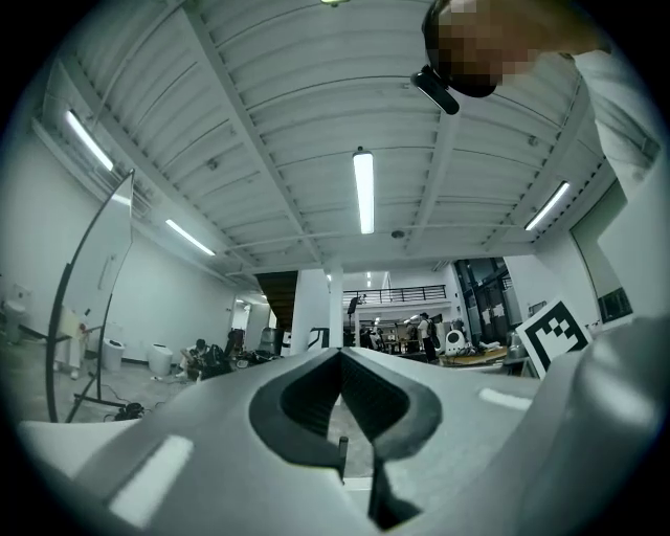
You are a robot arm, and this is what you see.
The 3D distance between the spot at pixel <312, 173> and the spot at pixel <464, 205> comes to 226.2 centimeters.
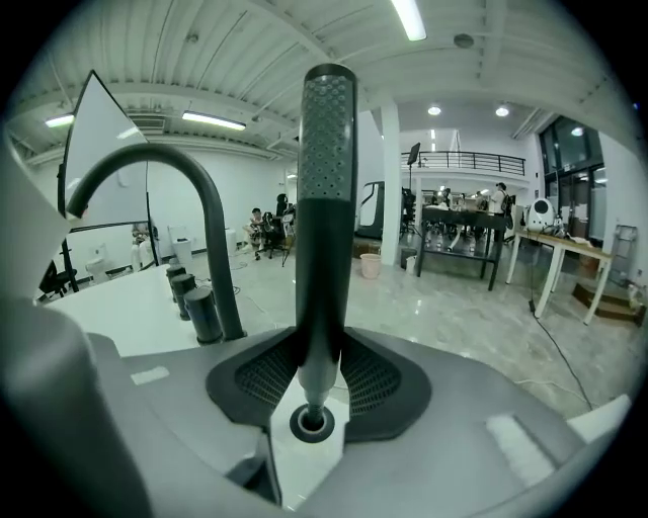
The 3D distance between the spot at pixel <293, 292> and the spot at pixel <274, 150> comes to 384.0 centimeters.
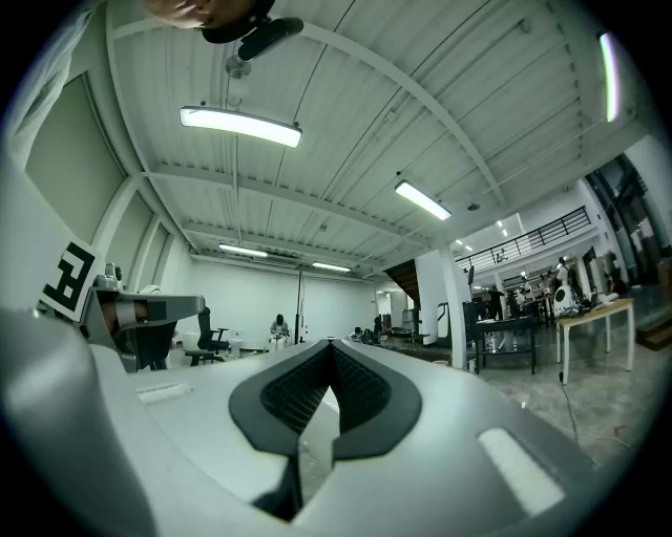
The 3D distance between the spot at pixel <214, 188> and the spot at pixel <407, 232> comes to 365.8 centimeters.
